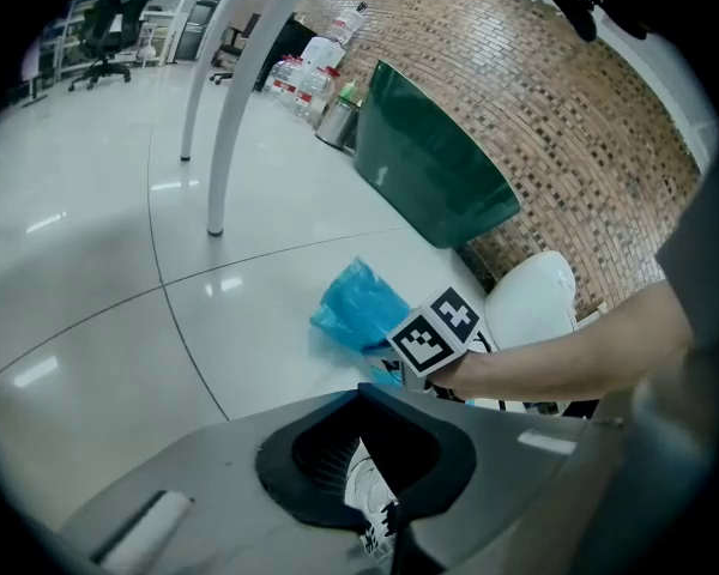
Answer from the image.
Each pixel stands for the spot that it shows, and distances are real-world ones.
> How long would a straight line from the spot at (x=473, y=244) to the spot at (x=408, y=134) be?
~90.6 cm.
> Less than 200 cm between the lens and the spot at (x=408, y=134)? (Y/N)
Y.
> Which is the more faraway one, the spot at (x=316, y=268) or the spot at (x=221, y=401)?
The spot at (x=316, y=268).
